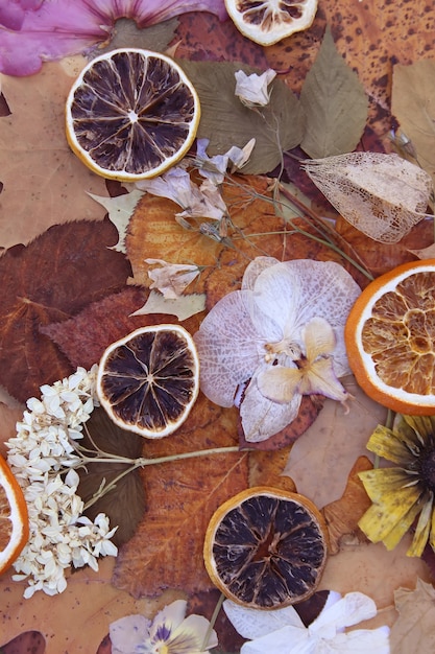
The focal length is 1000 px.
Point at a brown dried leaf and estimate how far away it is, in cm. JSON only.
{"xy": [183, 506], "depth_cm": 35.7}
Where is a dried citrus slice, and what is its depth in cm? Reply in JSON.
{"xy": [131, 114], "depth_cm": 34.9}
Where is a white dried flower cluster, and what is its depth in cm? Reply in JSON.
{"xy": [54, 487], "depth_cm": 34.0}
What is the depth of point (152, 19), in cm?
36.0
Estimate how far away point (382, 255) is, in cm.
36.1
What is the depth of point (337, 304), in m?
0.357
